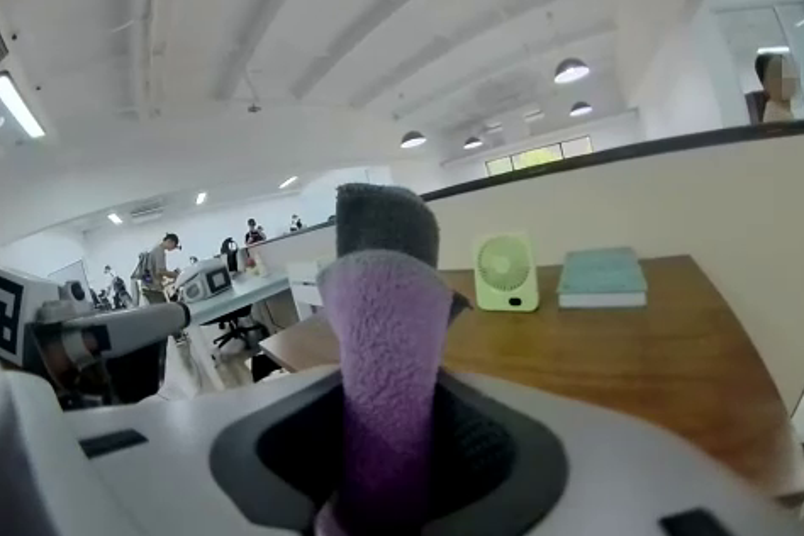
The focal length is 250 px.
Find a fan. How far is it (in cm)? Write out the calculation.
Location: (504, 268)
Opposite edges: (476, 276), (535, 270)
Apparent size = √((535 - 476)² + (276 - 270)²) = 59 px
Actual size ≈ 12.6 cm
Distance from the camera = focal length · actual size / apparent size = 250 · 12.6 / 59 = 53.4 cm
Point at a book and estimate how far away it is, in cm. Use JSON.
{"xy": [599, 279], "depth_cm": 42.9}
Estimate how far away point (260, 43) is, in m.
2.651
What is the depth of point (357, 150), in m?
5.272
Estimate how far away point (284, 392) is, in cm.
7.3
